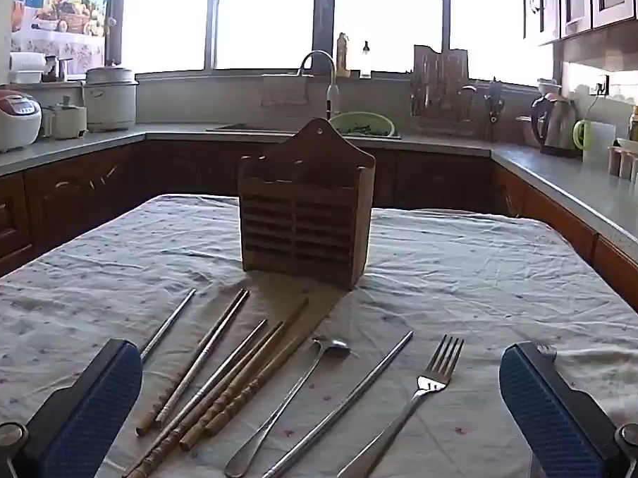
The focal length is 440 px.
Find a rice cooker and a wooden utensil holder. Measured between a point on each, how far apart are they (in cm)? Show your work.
Rice cooker: pixel (111, 88), depth: about 177.6 cm
Wooden utensil holder: pixel (307, 193), depth: about 47.9 cm
Difference across the image: about 109.8 cm
Depth difference = 177.6 - 47.9 = 129.7 cm
Straight-line distance = sqrt(difference across the image^2 + depth difference^2) = sqrt(109.8^2 + 129.7^2) = 169.9 cm
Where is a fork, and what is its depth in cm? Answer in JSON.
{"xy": [436, 378], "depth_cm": 32.6}
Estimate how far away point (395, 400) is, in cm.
30.1
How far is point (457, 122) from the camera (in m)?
1.901
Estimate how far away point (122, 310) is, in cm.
40.6
